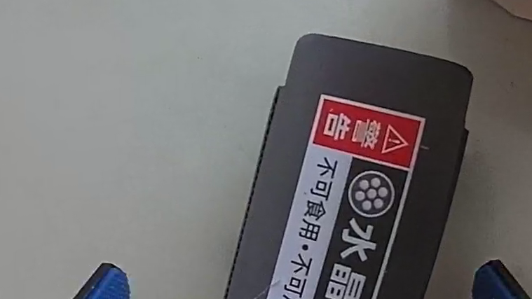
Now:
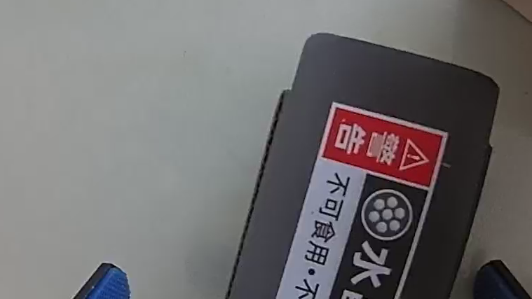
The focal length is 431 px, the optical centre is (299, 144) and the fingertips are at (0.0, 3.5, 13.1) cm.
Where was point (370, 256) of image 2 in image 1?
[357, 232]
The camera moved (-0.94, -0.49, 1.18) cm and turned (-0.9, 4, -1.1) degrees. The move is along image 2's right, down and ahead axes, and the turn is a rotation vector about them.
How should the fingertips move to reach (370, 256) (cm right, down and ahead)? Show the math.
In image 1: (357, 232)
Lens distortion: small
Without the rotation = (357, 232) rotated by (0.9, -4, 1.1) degrees = (325, 225)
Shift in x = 325 − 370 = -45 px
Pixels from centre = 325 − 299 = 26 px
Depth = (focal length × move right − pixels from centre × move ahead) / shift = (431 × (-0.94) − 26 × 1.18) / (-45) = (-405.14 − 30.68) / (-45) = -435.82 / (-45) = 9.7 cm
Right of the camera = (x − centre x) × depth / focal length = (370 − 299) × 9.7 / 431 = 1.6 cm
Down from the camera = (y − centre y) × depth / focal length = (256 − 144) × 9.7 / 431 = 2.5 cm
From the fingertips = (right, down, depth) − fingertips = (1.6, 2.5, 9.7) − (0.0, 3.5, 13.1) = (1.6, -1.0, -3.4) cm
Would closing now pinch that exact spot? maybe
